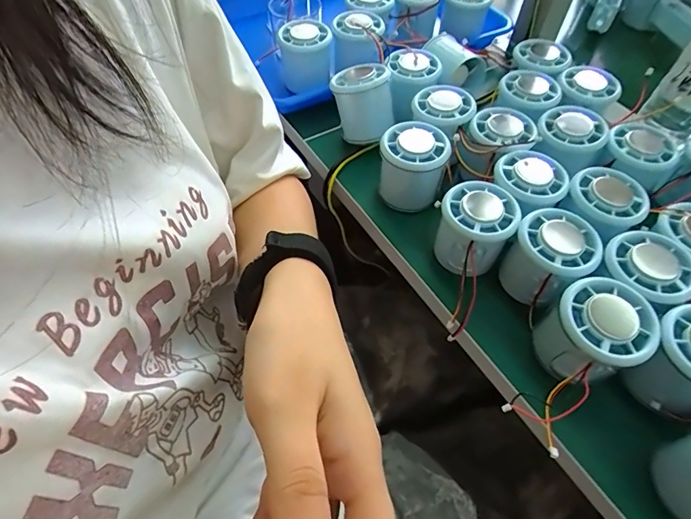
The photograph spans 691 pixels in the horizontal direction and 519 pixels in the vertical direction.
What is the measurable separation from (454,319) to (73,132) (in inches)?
10.26

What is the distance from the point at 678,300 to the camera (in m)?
0.270

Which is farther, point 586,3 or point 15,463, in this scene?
point 586,3

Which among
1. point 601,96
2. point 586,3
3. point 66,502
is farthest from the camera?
point 586,3

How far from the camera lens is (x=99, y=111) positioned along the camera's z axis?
18.5 centimetres

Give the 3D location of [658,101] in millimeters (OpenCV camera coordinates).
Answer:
(295, -149, 406)

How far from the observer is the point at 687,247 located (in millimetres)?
294

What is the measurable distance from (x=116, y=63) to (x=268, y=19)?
0.353 metres

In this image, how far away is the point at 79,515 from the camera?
18.1 cm

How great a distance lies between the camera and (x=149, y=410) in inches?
8.19

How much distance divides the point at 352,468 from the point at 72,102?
18.3 cm

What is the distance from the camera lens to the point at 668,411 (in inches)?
10.63

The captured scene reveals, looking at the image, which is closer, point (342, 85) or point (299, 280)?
point (299, 280)

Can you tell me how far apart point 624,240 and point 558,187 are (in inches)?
2.34

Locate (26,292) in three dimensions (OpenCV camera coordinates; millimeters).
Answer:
(-125, 13, 168)

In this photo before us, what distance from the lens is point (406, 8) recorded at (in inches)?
18.96

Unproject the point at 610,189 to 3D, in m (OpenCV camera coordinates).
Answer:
(0.197, -0.052, 0.319)

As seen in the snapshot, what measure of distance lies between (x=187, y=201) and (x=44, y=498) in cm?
14.9

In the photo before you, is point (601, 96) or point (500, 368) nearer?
point (500, 368)

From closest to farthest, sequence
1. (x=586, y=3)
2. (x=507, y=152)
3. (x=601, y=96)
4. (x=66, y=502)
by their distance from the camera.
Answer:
(x=66, y=502) < (x=507, y=152) < (x=601, y=96) < (x=586, y=3)

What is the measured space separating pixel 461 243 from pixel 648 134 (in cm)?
19.2

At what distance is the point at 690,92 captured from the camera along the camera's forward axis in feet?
1.224

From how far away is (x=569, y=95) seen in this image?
1.261 ft
